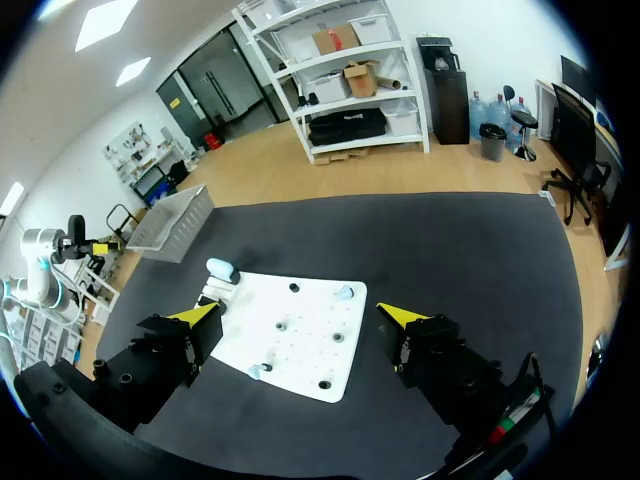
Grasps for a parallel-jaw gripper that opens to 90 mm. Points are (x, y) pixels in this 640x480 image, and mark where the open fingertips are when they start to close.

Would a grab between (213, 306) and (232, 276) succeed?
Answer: No

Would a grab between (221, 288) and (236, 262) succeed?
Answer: Yes

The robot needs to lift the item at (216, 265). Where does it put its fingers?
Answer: [[216, 289], [235, 260]]

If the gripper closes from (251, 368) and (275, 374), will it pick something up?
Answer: Yes

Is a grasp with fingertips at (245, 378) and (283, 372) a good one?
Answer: Yes

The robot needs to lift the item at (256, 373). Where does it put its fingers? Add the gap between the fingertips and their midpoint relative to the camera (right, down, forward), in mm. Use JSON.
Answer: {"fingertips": [[261, 353], [264, 392]], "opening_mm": 56, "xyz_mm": [-56, 178, 224]}

